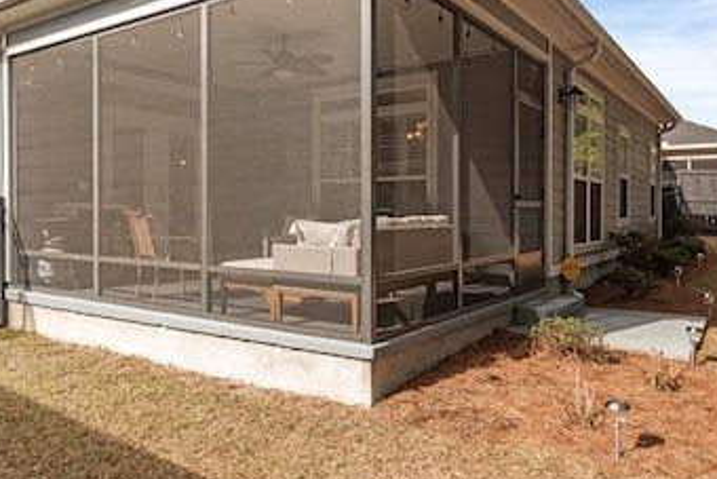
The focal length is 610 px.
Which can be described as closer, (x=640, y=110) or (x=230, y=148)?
(x=230, y=148)

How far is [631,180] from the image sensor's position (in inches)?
440

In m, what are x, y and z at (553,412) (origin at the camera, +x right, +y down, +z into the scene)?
(1.19, 1.06, 3.98)

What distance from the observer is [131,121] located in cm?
588

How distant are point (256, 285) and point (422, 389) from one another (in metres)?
1.36

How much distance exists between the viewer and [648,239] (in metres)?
9.53

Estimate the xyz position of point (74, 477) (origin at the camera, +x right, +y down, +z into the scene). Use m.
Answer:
(-1.43, 1.19, 3.02)

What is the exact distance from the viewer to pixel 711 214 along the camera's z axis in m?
16.7

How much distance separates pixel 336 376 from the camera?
399 cm

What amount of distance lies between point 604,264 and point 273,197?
6678mm

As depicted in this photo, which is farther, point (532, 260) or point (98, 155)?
point (532, 260)

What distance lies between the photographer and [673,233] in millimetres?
12418

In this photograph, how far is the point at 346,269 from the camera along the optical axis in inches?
165

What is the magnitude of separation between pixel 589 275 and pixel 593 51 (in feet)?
10.0

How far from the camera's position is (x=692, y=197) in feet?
55.5

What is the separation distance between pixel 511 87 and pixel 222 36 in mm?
2927

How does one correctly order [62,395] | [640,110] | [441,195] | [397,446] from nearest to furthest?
[397,446] < [62,395] < [441,195] < [640,110]

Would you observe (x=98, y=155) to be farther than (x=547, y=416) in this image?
Yes

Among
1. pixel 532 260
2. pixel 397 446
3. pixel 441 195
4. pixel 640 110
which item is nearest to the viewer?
pixel 397 446

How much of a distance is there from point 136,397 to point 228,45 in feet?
8.80

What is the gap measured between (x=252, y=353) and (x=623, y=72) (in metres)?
7.09

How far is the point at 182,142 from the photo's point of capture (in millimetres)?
5138

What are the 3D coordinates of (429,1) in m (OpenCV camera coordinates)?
(0.52, -1.80, 4.61)
